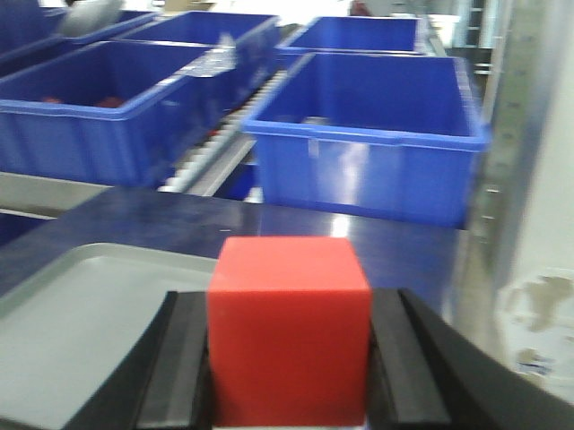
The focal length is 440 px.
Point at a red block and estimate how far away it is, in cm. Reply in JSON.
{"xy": [289, 305], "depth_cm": 8.8}
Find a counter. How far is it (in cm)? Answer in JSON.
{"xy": [377, 243], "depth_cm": 59.7}
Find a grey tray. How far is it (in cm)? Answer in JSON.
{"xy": [82, 323], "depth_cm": 44.1}
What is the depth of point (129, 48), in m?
1.102
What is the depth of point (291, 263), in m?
0.098
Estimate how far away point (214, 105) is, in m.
1.038
